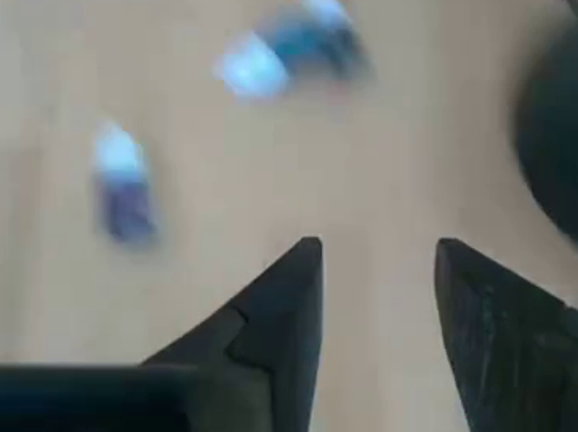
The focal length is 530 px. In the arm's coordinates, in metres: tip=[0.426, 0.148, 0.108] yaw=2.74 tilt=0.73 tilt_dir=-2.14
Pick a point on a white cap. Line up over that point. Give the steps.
White cap: pixel (253, 71)
Spot straight below the gripper: (310, 328)
Error right in the image ≈ -0.030 m
Error up in the image ≈ 0.111 m
Image right, in the arm's axes = (cos(yaw), sin(yaw)) = (cos(2.74), sin(2.74)) = (-0.920, 0.391)
Image up, in the arm's axes = (-sin(yaw), cos(yaw)) = (-0.391, -0.920)
Move = error right × image right + error up × image up = -0.030 × (-0.920, 0.391) + 0.111 × (-0.391, -0.920) = (-0.016, -0.114) m
Target = tip + move = (0.426, 0.148) + (-0.016, -0.114) = (0.410, 0.034) m
Length of the move = √((-0.016)² + (-0.114)²) = 0.115 m
Lined up before the move (within 0.02 m)? 0.115 ≥ 0.02, so no
